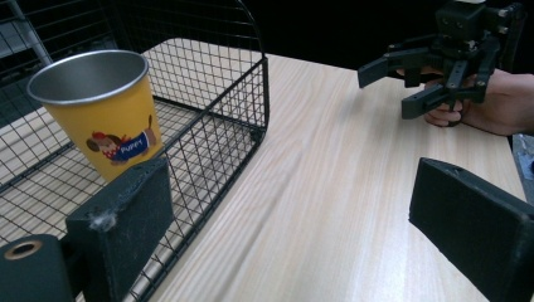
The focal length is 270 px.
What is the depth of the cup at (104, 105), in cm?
20.4
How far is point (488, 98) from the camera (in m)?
0.310
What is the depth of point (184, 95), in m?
0.419
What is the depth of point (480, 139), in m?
0.337
